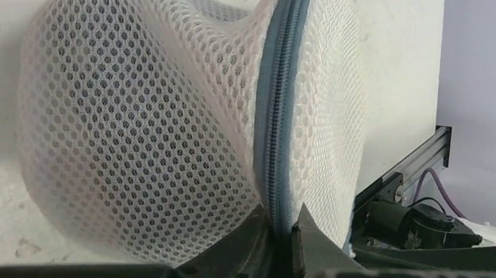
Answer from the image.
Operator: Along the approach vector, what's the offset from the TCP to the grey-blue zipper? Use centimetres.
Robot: 1.9 cm along the approach axis.
